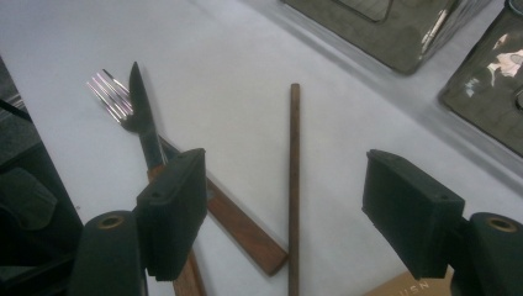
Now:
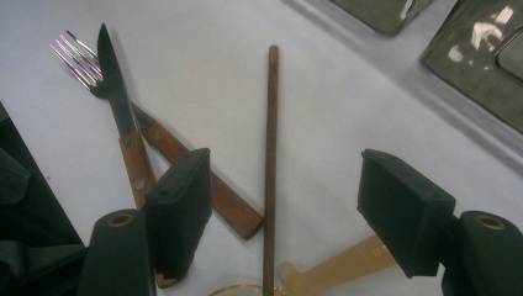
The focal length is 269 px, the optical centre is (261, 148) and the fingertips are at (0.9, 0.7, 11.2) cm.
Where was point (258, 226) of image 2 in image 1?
[282, 262]
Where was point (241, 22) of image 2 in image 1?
[263, 61]
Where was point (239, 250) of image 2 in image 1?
[264, 287]
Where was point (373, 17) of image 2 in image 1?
[389, 57]
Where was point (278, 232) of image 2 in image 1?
[302, 268]
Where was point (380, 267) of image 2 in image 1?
out of view
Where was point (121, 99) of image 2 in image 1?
[149, 132]
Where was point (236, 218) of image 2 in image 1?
[260, 254]
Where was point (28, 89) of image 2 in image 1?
[64, 122]
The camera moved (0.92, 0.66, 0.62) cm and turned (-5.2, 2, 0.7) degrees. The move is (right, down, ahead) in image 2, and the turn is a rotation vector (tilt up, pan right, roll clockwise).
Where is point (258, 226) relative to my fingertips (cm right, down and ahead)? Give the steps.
In image 1: (282, 262)
Lens distortion: small
With the camera's turn undone = (282, 262) rotated by (5.2, -2, -0.7) degrees = (273, 234)
Shift in x = 273 - 258 = 15 px
Pixels from centre = 273 - 261 = 12 px
Depth = (focal length · move right - pixels from centre · move ahead) / shift = (269 · 0.92 - 12 · 0.62) / 15 = (247.48 - 7.44) / 15 = 240.04 / 15 = 16.0 cm
Right of the camera = (x - centre x) · depth / focal length = (258 - 261) · 16.0 / 269 = -0.2 cm
Down from the camera = (y - centre y) · depth / focal length = (226 - 148) · 16.0 / 269 = 4.6 cm
Offset = (right, down, depth) - fingertips = (-0.2, 4.6, 16.0) - (0.9, 0.7, 11.2) = (-1.1, 3.9, 4.8) cm
Between the fingers? no
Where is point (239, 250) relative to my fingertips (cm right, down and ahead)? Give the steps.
In image 1: (264, 287)
Lens distortion: small
With the camera's turn undone = (264, 287) rotated by (5.2, -2, -0.7) degrees = (256, 257)
Shift in x = 256 - 239 = 17 px
Pixels from centre = 256 - 261 = -5 px
Depth = (focal length · move right - pixels from centre · move ahead) / shift = (269 · 0.92 - (-5) · 0.62) / 17 = (247.48 - (-3.1)) / 17 = 250.58 / 17 = 14.7 cm
Right of the camera = (x - centre x) · depth / focal length = (239 - 261) · 14.7 / 269 = -1.2 cm
Down from the camera = (y - centre y) · depth / focal length = (250 - 148) · 14.7 / 269 = 5.6 cm
Offset = (right, down, depth) - fingertips = (-1.2, 5.6, 14.7) - (0.9, 0.7, 11.2) = (-2.1, 4.9, 3.5) cm
Between the fingers? no
